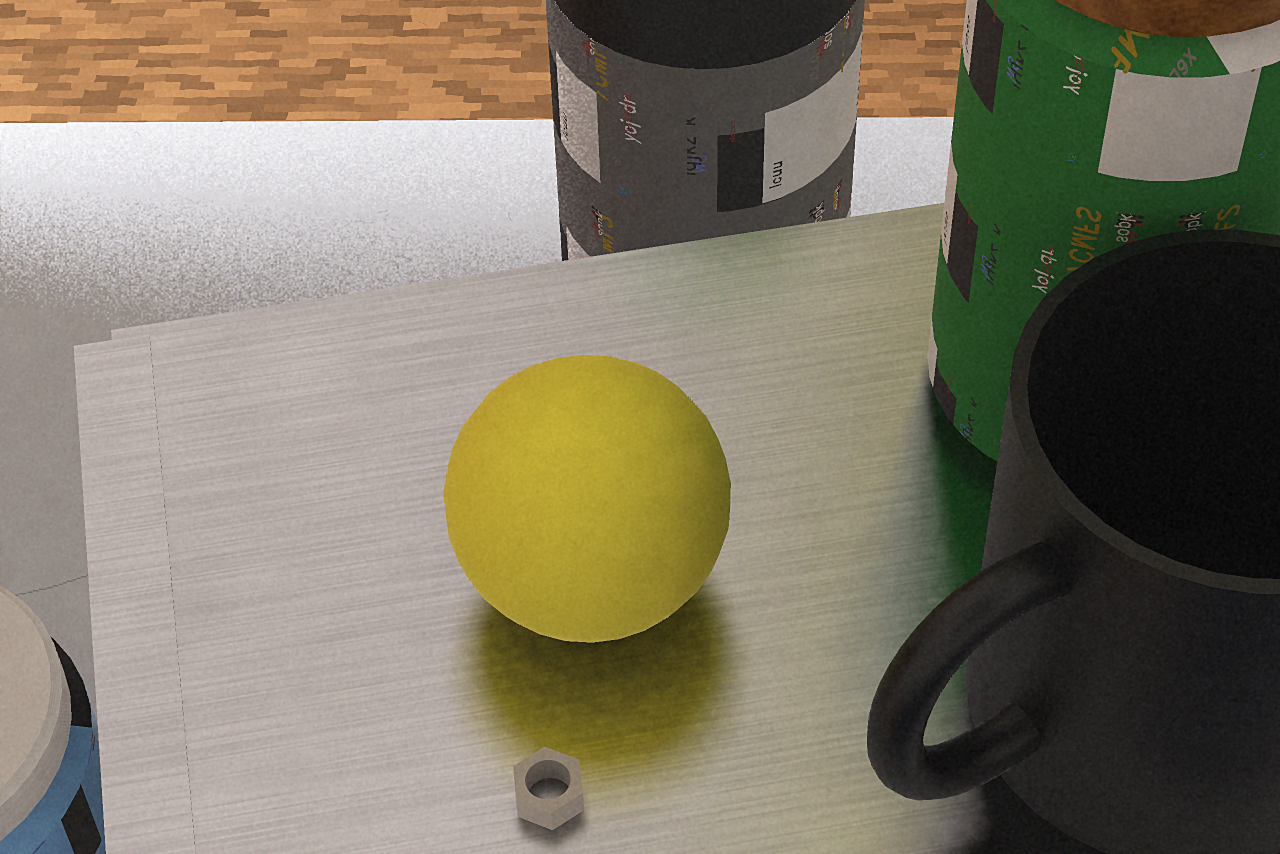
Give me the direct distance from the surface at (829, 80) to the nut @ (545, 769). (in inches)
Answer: 10.2 inches.
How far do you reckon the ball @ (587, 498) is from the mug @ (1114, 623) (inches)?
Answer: 4.0 inches.
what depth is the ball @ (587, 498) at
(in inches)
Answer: 18.3 inches.
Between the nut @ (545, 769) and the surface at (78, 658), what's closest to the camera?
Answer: The nut @ (545, 769).
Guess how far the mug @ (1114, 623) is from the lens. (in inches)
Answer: 16.6 inches.
